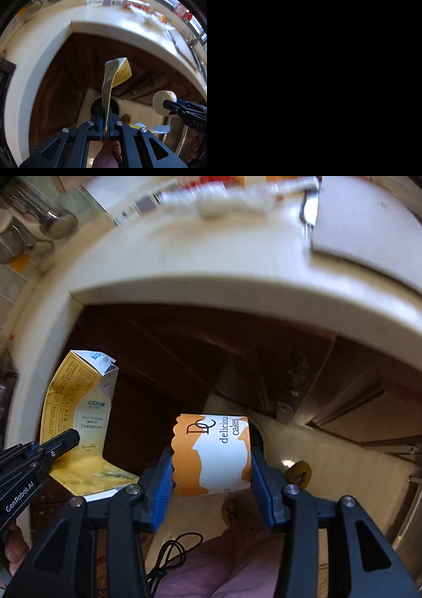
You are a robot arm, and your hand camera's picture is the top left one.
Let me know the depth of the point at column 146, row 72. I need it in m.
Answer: That's 0.277 meters.
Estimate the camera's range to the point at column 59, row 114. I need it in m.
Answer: Roughly 0.346 meters.
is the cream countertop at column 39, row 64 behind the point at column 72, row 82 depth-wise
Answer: No.
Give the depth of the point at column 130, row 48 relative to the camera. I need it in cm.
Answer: Looks like 19.8 centimeters.
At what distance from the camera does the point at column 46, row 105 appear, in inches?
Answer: That's 8.7 inches.
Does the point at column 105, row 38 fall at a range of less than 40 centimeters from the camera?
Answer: Yes.
